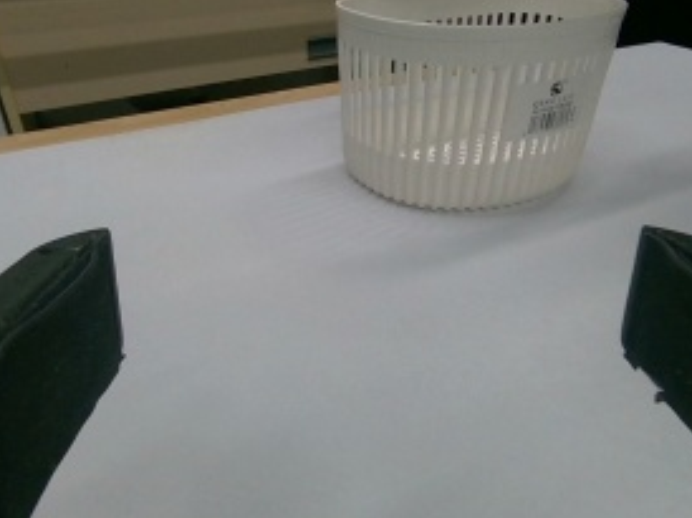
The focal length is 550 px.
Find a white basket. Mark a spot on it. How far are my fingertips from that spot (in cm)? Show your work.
Where the fingertips would meet: pixel (358, 254), depth ≈ 11.4 cm
White basket: pixel (476, 59), depth ≈ 25.4 cm
Ahead = object depth - fingertip depth = 25.4 - 11.4 = 14.0 cm
Right of the fingertips ≈ 6.7 cm
Down from the fingertips ≈ -8.1 cm
Distance = √(ahead² + right² + down²) = √(14.0² + 6.7² + (-8.1)²) = 17.5 cm
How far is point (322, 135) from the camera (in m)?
0.402
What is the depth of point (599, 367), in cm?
20.3
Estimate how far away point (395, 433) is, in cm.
18.0
